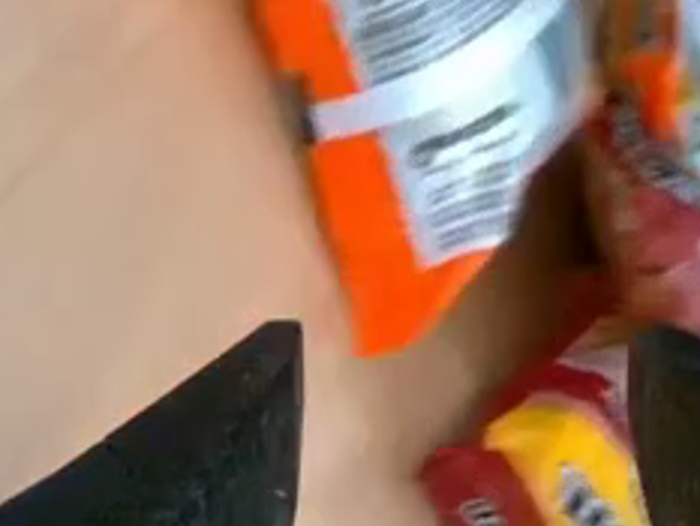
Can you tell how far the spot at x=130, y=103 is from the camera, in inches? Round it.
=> 7
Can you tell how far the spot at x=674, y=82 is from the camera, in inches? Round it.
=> 13
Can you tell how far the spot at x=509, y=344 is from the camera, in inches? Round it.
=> 11
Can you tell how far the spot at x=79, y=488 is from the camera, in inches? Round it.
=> 3
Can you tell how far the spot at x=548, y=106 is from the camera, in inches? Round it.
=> 9
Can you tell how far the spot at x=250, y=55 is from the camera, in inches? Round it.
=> 8
